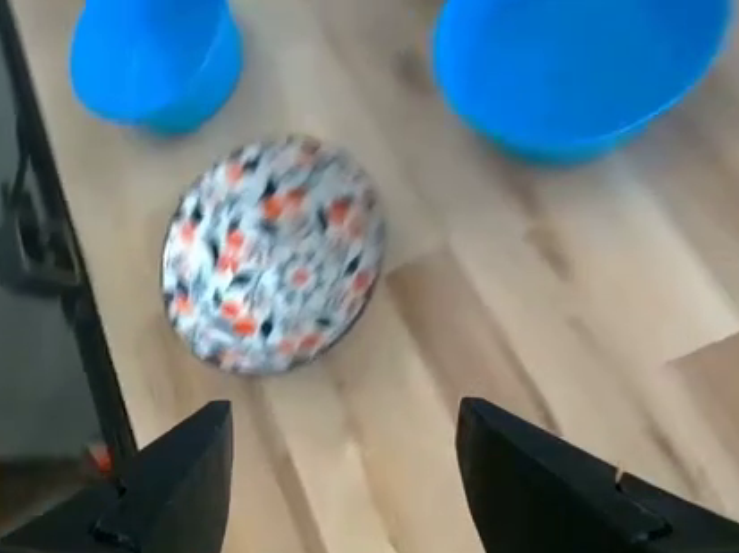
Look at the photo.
Prompt: Would the NumPy slice img[:, :img.shape[1] // 2] include the plain blue mini bowl at (559, 70)?
1: yes 2: no
Response: 2: no

Prompt: Moving the plain blue mini bowl at (559, 70) away from the photo's centre by pulling: which side is the puller on, right or left?
1: left 2: right
Response: 2: right

